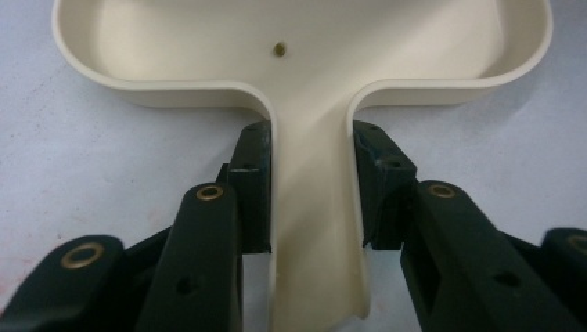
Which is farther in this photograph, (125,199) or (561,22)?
(561,22)

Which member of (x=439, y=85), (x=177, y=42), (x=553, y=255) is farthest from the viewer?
(x=177, y=42)

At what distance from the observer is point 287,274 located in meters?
0.096

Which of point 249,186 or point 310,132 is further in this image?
point 310,132

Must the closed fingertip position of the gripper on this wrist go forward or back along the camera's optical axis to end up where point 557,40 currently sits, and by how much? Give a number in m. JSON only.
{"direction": "forward", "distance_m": 0.021}

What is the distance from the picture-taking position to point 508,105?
0.121m

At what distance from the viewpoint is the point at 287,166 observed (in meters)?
0.105

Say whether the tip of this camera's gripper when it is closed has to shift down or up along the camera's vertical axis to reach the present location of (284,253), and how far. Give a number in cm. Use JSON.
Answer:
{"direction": "down", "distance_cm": 3.3}

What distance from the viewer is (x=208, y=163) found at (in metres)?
0.113

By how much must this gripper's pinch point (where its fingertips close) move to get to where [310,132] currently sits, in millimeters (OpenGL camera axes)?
(1, 8, 0)

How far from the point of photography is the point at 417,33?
0.119 metres

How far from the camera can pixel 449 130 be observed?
118mm

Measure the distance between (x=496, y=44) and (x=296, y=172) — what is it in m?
0.095

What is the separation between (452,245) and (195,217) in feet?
0.172

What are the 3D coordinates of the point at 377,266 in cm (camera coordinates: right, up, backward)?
(2.7, -3.2, -9.7)

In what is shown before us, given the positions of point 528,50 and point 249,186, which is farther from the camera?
point 528,50

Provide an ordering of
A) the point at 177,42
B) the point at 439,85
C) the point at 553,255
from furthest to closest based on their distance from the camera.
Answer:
the point at 177,42 → the point at 439,85 → the point at 553,255

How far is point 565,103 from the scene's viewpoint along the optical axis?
0.122 meters

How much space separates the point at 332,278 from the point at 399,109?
66mm

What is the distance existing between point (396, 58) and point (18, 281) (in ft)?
0.515

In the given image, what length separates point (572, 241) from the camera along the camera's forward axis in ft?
0.197

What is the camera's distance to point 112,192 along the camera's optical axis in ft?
0.360

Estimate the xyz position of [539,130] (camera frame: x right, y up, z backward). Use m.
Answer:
(0.098, 0.014, -0.119)

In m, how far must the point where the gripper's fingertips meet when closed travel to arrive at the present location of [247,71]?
0.039

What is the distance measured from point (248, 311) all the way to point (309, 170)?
1.95 inches

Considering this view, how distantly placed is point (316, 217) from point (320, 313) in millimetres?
30

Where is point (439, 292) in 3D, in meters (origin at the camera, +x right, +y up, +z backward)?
(0.030, -0.026, -0.061)
